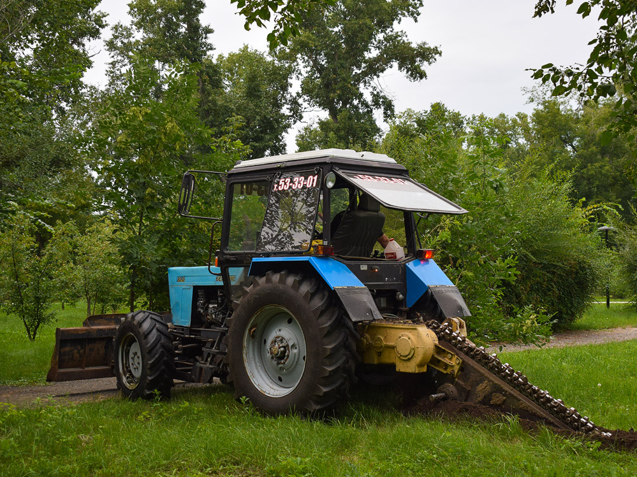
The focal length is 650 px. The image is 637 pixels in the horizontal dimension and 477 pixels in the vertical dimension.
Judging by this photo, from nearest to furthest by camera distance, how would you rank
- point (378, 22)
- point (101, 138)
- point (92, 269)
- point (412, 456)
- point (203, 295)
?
1. point (412, 456)
2. point (203, 295)
3. point (101, 138)
4. point (92, 269)
5. point (378, 22)

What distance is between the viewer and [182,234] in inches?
401

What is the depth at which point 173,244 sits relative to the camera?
10.2 meters

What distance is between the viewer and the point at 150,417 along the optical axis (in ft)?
20.9

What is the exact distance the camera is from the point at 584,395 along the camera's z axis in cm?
732

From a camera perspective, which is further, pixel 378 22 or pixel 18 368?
pixel 378 22

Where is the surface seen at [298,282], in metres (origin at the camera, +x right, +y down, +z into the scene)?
(-0.19, 0.40, 5.93)

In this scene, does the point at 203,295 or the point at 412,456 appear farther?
the point at 203,295

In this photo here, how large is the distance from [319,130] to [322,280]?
28.0m

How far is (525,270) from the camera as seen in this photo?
16.9m

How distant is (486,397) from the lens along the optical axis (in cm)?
550

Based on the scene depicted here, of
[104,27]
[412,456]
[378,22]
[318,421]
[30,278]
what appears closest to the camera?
[412,456]

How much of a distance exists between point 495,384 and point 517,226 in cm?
409

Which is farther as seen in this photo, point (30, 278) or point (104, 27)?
point (104, 27)

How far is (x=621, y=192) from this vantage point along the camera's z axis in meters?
47.3

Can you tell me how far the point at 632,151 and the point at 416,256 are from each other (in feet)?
8.42

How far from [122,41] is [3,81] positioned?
2783cm

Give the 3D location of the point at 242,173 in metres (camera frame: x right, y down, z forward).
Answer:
(-0.85, -0.73, 7.27)

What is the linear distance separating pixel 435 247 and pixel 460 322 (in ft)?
9.24

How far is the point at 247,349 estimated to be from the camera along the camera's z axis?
644cm

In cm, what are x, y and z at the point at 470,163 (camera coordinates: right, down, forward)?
(215, -105, 919)

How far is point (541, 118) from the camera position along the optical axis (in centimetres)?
4937

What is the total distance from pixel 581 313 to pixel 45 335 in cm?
1482
